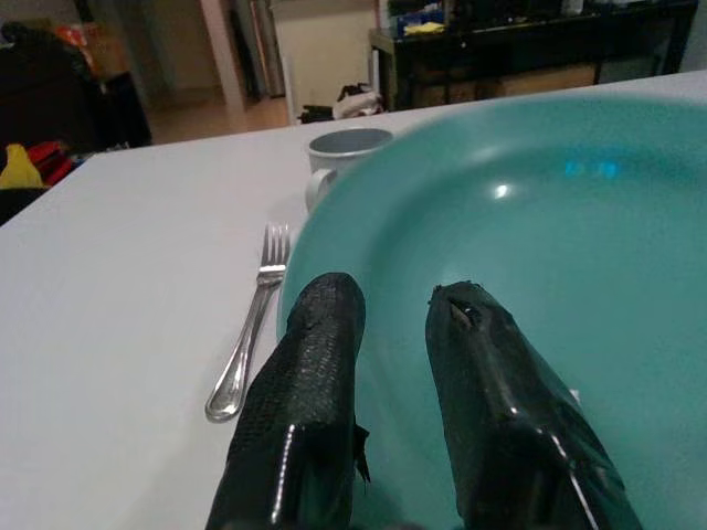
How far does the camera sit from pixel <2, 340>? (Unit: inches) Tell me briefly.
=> The distance between the lens and pixel <2, 340> is 12.7 in.
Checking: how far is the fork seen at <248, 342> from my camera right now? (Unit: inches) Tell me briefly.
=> The fork seen at <248, 342> sits 11.3 in from the camera.
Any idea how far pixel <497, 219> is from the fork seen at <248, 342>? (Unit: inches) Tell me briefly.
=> The real-world distance between pixel <497, 219> and the fork seen at <248, 342> is approximately 7.0 in.
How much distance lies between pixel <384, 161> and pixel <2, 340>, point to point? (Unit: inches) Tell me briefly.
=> Measured in 3D, the distance from pixel <384, 161> to pixel <2, 340> is 12.6 in.
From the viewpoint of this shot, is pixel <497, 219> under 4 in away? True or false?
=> False.
